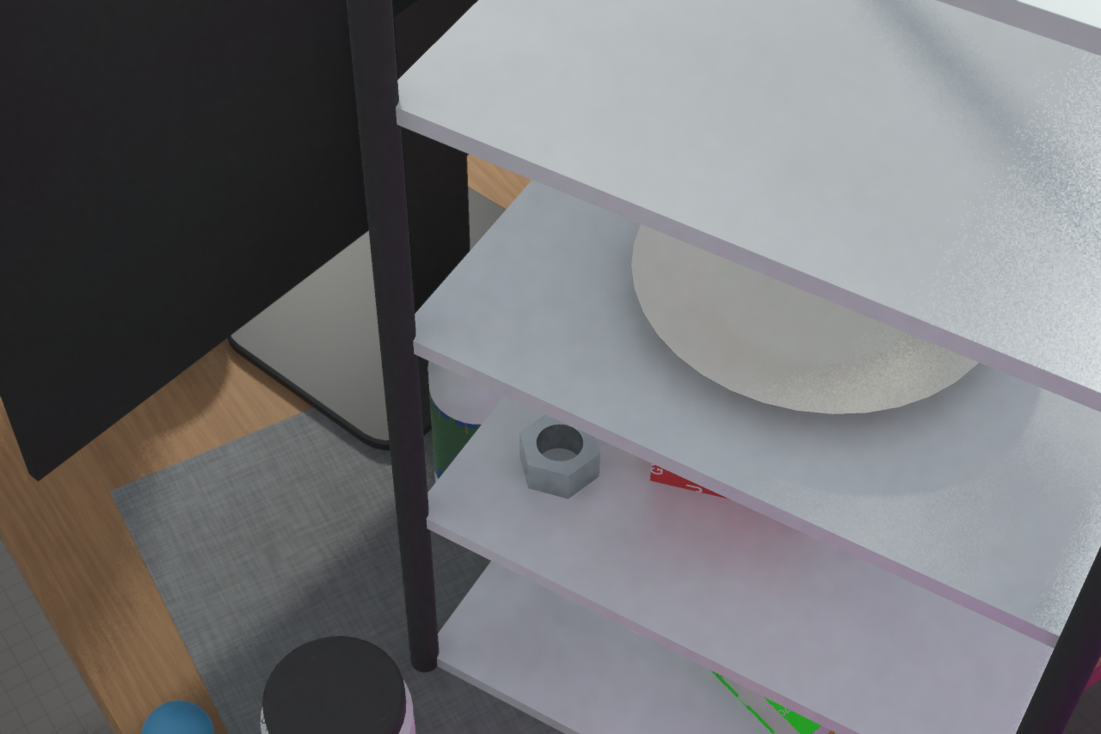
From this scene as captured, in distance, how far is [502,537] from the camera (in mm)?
862

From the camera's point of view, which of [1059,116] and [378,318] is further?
[378,318]

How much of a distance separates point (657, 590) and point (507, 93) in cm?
29.1

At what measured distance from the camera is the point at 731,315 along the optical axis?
2.534 feet

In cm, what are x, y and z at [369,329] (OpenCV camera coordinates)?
(-12.3, -2.5, 114.0)

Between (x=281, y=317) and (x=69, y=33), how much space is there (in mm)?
385

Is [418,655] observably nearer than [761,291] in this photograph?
No

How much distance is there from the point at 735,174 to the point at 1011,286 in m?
0.11

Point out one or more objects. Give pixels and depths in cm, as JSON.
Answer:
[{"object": "nut", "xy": [556, 472], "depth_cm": 86.4}]

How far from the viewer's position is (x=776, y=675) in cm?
81.1

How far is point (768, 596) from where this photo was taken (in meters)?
0.84

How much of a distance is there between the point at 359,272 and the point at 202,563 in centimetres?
25.2

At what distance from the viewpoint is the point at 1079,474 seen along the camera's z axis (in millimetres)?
719

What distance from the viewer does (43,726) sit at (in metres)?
1.70

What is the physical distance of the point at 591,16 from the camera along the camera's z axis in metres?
0.70

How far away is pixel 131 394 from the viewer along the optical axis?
960 mm

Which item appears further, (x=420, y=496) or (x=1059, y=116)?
(x=420, y=496)

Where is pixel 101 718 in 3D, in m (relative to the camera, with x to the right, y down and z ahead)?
(-0.456, 0.357, 1.702)
